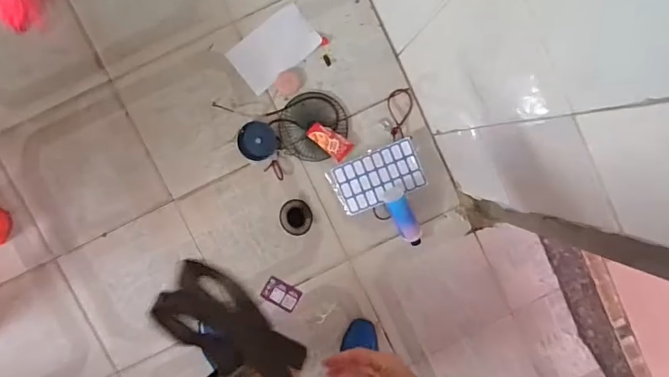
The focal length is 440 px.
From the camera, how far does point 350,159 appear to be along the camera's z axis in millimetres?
1011

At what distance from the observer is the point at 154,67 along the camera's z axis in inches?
38.70

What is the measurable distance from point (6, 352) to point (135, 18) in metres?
0.804

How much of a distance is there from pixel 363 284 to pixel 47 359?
76.2 cm

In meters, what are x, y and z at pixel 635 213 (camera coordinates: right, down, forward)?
(0.323, 0.027, 0.474)

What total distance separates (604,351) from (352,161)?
2.564ft

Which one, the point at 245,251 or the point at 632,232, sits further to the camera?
the point at 245,251

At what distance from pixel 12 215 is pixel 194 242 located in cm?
41.3

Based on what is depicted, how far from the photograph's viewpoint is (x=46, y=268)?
0.996 m

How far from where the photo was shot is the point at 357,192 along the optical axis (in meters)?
1.015

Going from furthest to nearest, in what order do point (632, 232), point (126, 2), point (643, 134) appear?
point (126, 2)
point (632, 232)
point (643, 134)

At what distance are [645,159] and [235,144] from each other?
771mm

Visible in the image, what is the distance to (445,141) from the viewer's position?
1002 millimetres

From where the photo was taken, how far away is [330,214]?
40.27 inches

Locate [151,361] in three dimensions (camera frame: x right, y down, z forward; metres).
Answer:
(-0.428, 0.404, 1.036)

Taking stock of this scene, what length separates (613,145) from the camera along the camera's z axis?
45.8 centimetres

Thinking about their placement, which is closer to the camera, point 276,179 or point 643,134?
point 643,134

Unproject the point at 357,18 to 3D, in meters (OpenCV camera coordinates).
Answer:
(0.051, -0.381, 0.994)

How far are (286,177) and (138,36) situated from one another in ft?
1.473

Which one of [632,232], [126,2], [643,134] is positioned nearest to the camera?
[643,134]

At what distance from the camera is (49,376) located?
105.1 cm

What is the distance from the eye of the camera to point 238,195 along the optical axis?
100.5cm

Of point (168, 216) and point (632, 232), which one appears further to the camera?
point (168, 216)
